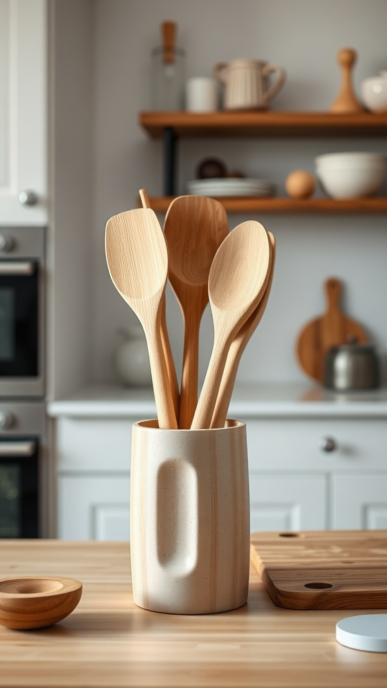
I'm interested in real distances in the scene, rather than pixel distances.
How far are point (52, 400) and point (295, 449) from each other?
64 cm

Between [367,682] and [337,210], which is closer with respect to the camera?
[367,682]

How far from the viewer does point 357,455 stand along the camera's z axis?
6.58ft

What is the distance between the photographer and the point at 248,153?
2.62 m

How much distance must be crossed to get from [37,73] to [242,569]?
5.42 ft

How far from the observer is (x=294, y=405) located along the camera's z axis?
1975 millimetres

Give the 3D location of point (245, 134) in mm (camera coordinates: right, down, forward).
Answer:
(170, -684, 2549)

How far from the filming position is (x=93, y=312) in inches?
104

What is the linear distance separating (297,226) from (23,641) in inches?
85.1

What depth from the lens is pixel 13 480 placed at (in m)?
2.00

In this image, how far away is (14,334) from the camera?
80.4 inches

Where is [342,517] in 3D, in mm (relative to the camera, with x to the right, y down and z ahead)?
(382, 446, 2002)

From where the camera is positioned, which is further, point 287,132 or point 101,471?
point 287,132

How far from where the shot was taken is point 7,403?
2018mm

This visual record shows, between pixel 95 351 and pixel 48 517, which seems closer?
pixel 48 517

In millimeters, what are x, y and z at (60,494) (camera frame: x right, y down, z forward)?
(-344, 389, 2012)

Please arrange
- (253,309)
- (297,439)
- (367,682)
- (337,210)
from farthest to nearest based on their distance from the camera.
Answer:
(337,210)
(297,439)
(253,309)
(367,682)

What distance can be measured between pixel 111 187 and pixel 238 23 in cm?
68

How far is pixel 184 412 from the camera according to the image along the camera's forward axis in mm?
733

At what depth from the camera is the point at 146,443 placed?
682mm

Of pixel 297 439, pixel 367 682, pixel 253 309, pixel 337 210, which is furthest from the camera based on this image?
pixel 337 210

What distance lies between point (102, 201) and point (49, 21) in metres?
0.69

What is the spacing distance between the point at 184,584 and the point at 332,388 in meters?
1.71
